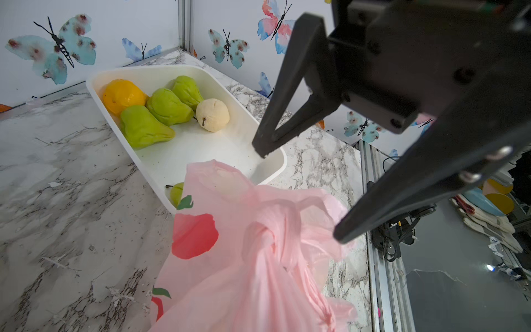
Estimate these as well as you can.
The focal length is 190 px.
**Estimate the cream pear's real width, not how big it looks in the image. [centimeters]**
about 7.3 centimeters

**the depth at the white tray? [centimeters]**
about 33.2 centimeters

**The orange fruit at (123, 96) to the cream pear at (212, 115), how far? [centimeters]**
about 16.0 centimeters

